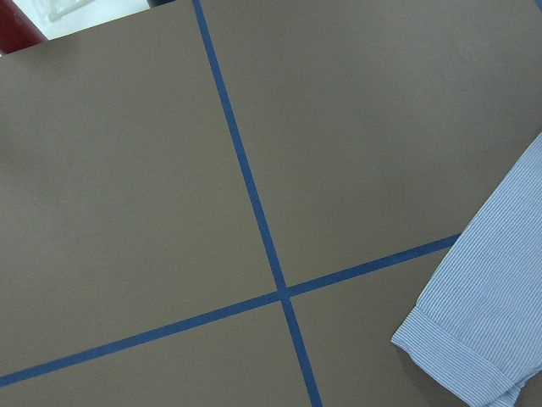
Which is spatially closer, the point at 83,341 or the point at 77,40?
the point at 83,341

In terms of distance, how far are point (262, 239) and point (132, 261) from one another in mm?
142

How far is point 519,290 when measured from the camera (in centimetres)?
38.6

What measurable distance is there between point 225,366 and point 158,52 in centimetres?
38.0

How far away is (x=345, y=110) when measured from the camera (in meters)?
0.46

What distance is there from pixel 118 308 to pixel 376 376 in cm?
27.0

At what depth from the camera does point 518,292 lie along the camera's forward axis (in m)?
0.39

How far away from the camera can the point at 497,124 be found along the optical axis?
0.44 meters

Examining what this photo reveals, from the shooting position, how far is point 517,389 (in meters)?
0.36

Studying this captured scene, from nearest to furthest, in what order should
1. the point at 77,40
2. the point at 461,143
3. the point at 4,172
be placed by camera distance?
the point at 461,143 < the point at 4,172 < the point at 77,40

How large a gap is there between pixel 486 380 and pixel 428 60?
0.35m

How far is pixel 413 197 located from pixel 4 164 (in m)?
0.48

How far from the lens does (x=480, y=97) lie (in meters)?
0.45

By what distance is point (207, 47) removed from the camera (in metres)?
0.49

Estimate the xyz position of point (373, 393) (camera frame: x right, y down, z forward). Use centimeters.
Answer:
(9.6, 17.8, 37.4)

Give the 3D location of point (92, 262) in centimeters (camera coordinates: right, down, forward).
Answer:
(-19.4, 6.2, 42.9)

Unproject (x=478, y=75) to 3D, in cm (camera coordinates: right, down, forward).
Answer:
(23.9, -15.0, 45.5)

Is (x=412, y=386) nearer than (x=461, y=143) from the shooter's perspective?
Yes

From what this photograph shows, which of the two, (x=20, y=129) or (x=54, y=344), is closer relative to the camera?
(x=54, y=344)

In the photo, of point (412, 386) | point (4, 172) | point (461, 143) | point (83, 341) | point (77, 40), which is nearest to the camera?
point (412, 386)

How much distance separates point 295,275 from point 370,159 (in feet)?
0.50

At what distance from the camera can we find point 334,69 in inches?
18.57

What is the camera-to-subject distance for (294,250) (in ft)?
1.36
